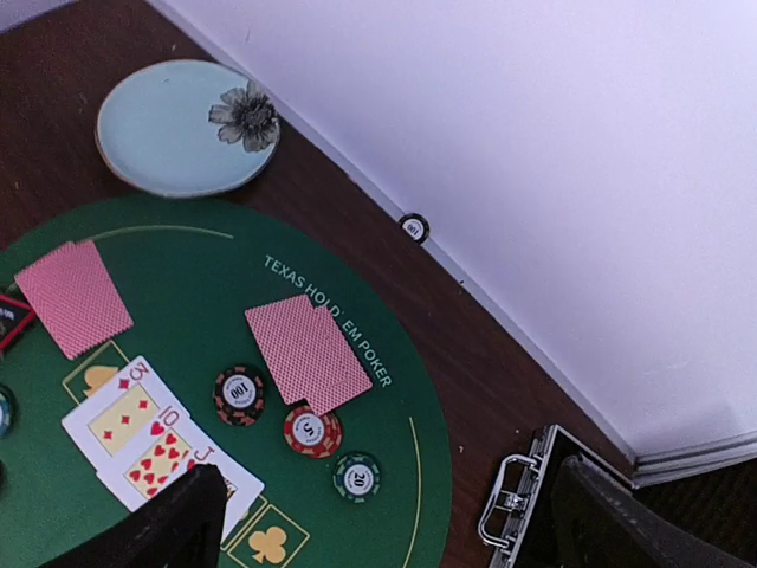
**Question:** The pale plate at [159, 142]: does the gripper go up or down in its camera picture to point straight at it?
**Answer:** Up

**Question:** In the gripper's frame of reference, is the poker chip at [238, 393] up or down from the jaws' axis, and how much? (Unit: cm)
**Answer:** Down by 11.1 cm

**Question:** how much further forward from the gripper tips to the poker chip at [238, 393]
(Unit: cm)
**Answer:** 17.0 cm

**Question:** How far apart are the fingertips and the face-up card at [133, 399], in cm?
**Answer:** 25.7 cm

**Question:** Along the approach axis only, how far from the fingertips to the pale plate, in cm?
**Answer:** 31.0 cm

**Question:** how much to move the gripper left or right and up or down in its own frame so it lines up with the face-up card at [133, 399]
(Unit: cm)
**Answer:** Left by 19.5 cm, down by 9.9 cm

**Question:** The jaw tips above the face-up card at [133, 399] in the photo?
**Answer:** No

